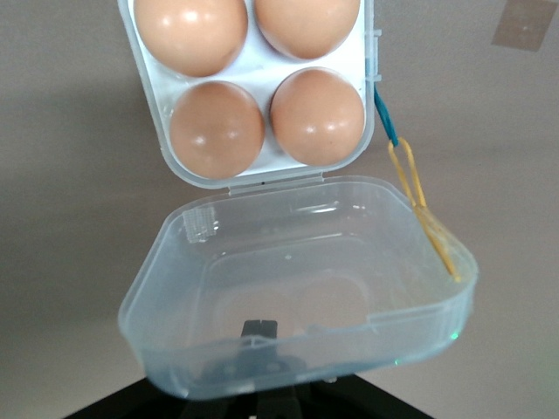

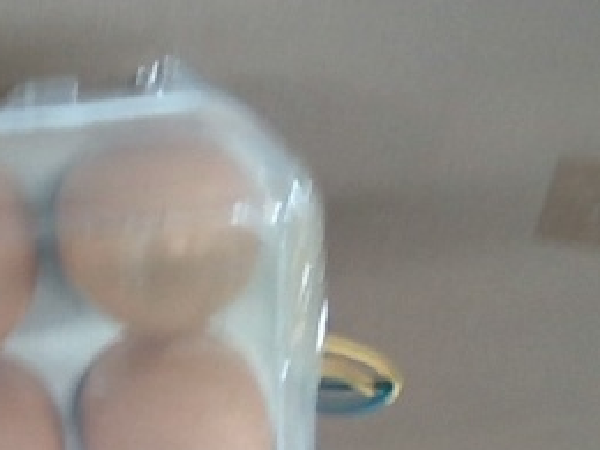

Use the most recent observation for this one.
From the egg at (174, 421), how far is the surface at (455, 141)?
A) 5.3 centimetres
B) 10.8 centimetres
B
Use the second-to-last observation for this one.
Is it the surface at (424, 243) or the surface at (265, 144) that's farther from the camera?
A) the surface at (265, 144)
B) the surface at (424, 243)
B
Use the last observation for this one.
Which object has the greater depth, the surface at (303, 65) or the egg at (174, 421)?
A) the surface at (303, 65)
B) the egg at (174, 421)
A
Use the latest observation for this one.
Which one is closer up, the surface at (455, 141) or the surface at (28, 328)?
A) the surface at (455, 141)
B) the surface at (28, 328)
B
